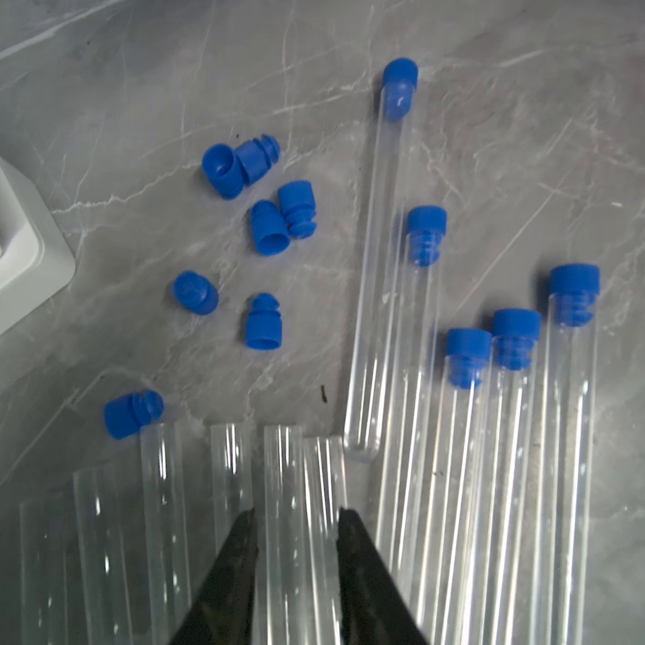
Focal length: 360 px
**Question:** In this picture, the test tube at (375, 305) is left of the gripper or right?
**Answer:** Right

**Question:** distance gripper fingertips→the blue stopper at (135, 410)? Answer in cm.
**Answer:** 8.7 cm

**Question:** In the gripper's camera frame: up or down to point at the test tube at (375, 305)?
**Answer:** Up

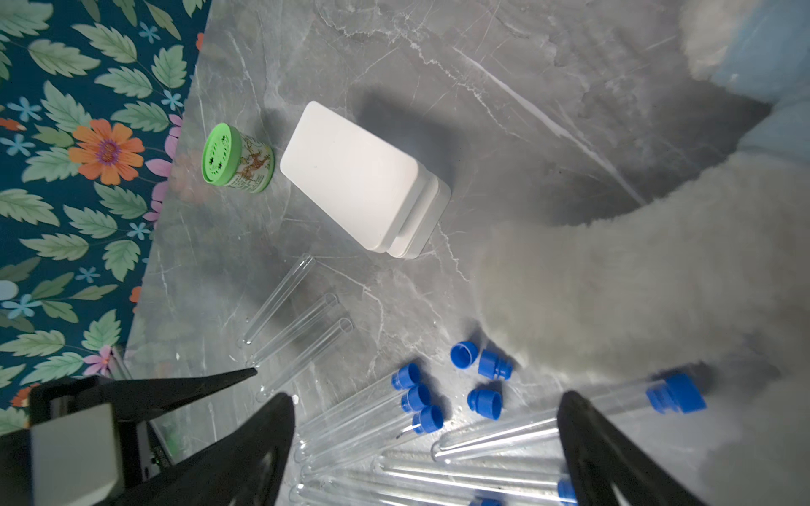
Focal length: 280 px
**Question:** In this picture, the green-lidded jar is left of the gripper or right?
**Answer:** Left

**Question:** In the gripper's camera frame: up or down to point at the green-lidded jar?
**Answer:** Up

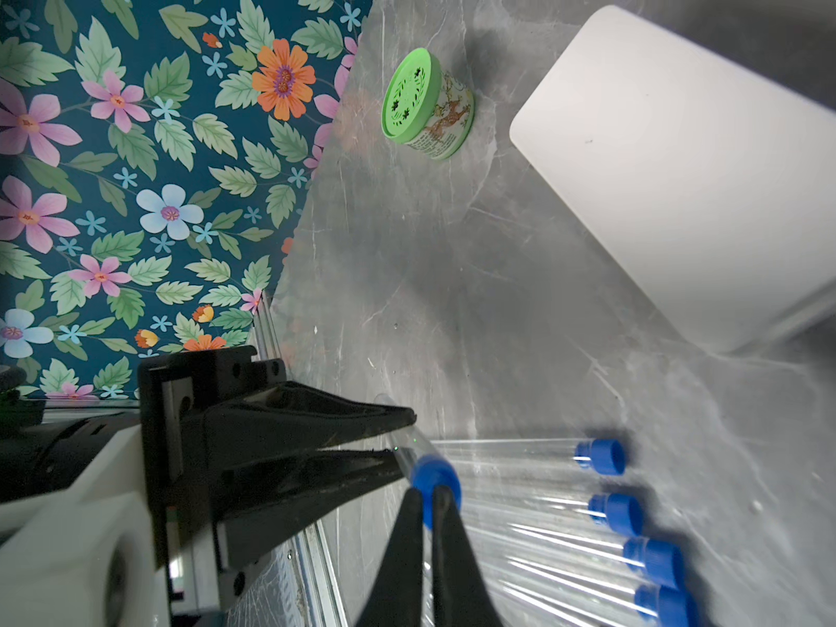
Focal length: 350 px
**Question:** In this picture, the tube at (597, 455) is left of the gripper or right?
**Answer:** Right

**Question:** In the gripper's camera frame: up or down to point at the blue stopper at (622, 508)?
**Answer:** Down

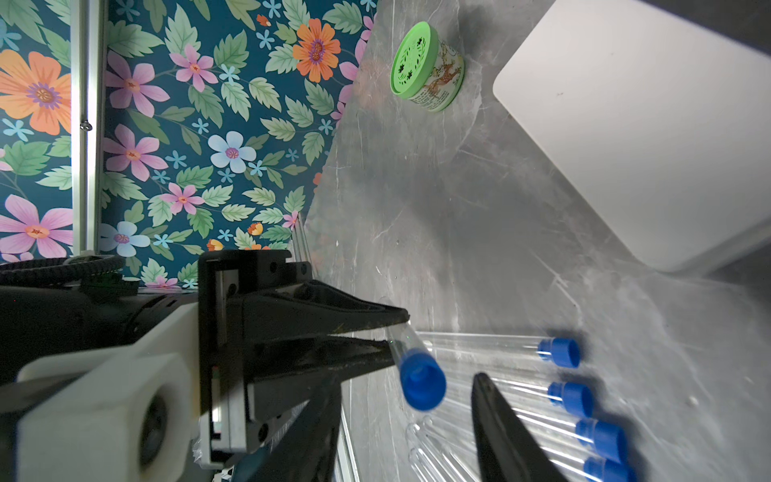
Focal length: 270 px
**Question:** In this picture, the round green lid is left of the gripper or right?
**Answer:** Right

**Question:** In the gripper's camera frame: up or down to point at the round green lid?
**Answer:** Up

